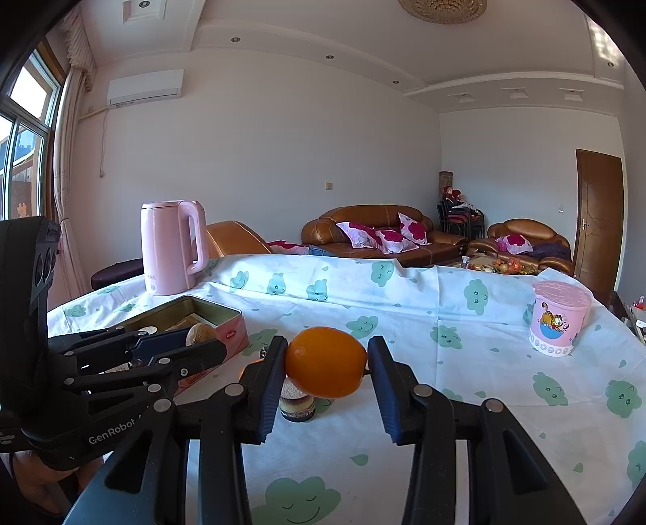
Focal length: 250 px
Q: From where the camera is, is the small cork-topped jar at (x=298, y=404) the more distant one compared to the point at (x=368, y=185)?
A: no
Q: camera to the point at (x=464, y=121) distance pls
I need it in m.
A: roughly 3.289 meters
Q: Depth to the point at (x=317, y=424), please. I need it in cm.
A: roughly 19.2 centimeters
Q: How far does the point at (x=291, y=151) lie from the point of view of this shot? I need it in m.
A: roughly 2.459 meters
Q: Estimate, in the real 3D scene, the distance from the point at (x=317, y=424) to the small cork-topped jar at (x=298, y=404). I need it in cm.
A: roughly 2.7 centimeters
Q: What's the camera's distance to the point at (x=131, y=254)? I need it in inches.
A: roughly 70.4 inches
